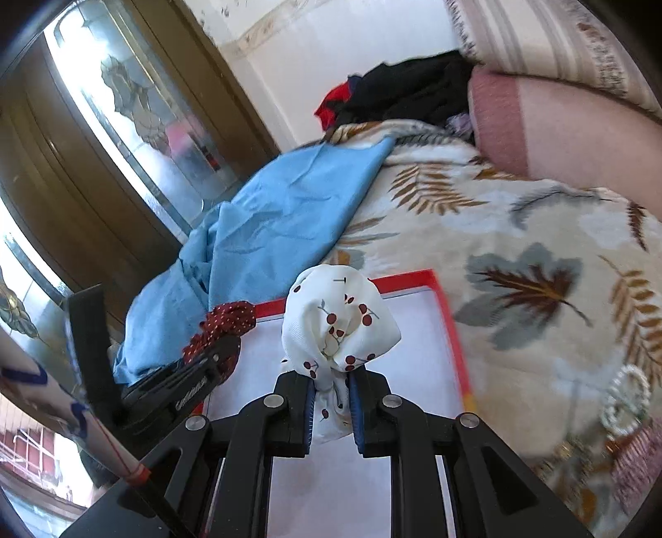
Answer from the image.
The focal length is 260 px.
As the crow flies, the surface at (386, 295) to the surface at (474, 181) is 26 centimetres.
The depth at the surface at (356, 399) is 8 centimetres.
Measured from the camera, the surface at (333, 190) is 43 centimetres away.
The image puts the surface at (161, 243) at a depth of 77 centimetres.
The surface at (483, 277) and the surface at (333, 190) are 30 centimetres apart.
